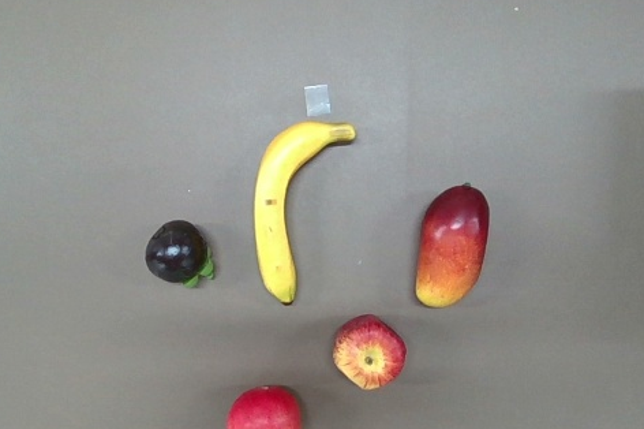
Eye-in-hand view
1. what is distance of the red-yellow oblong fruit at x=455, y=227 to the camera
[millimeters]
It's 492 mm away.
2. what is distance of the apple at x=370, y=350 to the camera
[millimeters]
It's 502 mm away.
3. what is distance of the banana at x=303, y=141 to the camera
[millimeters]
It's 516 mm away.
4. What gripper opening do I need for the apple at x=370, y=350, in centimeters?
Close to 7.0 cm.
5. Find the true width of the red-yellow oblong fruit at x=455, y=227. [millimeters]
I'd estimate 59 mm.
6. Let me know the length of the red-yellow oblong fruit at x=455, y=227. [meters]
It measures roughly 0.115 m.
